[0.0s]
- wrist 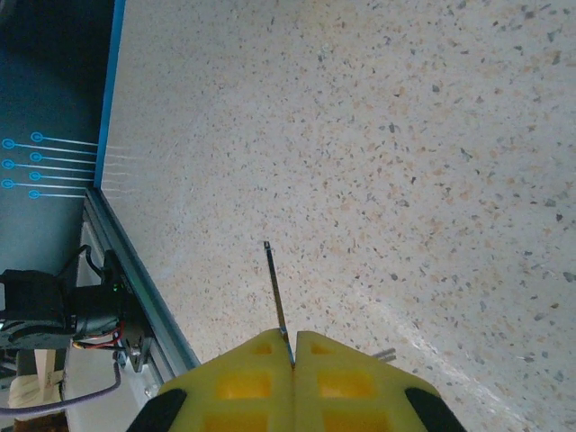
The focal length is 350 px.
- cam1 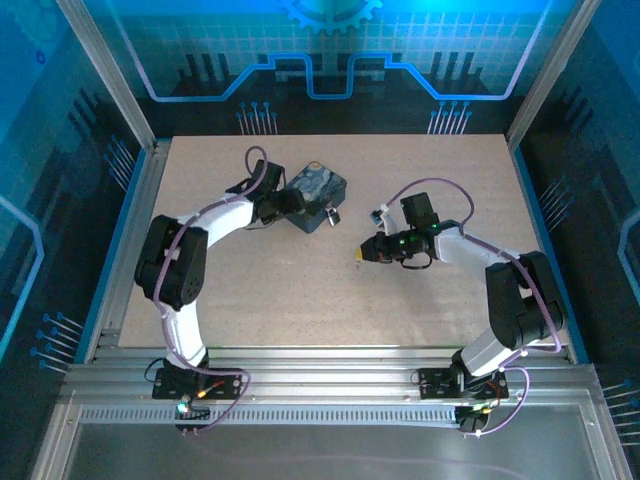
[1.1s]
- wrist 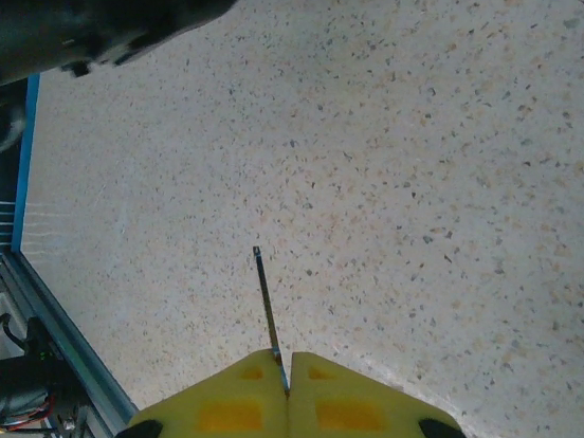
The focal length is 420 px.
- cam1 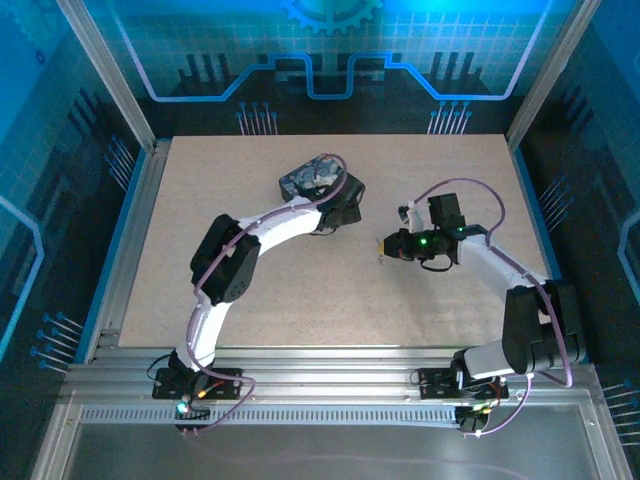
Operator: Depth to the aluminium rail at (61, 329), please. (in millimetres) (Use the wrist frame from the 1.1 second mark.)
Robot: about 496mm
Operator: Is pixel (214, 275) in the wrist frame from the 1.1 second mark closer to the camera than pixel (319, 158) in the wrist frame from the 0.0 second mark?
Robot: no
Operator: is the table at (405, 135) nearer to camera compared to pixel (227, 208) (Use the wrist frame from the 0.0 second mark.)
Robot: yes
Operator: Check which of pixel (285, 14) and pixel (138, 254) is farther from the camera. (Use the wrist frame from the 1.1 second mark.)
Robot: pixel (138, 254)
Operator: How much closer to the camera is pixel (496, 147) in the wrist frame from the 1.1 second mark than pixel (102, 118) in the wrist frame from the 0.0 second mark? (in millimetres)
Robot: 494mm
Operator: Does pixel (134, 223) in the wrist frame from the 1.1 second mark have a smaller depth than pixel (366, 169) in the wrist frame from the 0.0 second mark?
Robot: no
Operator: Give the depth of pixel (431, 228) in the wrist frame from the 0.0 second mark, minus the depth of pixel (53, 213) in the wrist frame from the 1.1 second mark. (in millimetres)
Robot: -371mm
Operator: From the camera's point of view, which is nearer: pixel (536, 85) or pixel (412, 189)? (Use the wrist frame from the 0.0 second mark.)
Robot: pixel (536, 85)
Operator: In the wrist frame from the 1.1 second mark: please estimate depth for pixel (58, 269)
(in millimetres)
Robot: about 514mm
